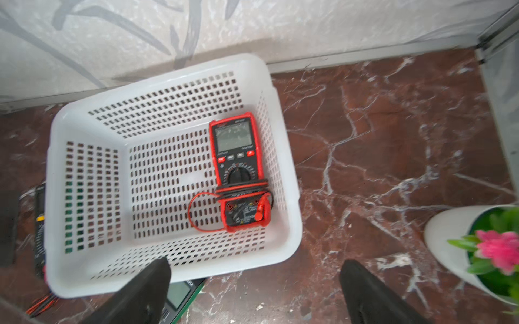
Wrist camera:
If the white perforated basket at (130, 162) were dragged vertically to the bottom of the photo, would the bottom-left quarter contain it? Format: JSON
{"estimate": "yes"}
If the image is split into two equal columns numbered 0 and 1 from the right, which holds the white perforated basket at (130, 162), column 0 or column 1? Format: JSON
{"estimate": "column 1"}
Which direction, left or right from the camera's perspective, does the potted plant at (467, 233) travel if someone pushes it directly toward the green multimeter at (182, 292)? Format: JSON
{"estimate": "left"}
Suppose the potted plant at (467, 233) and the green multimeter at (182, 292) swapped spots. In the image, which side of the potted plant at (467, 233) would the green multimeter at (182, 292) then be on: left or right? Format: JSON
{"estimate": "right"}
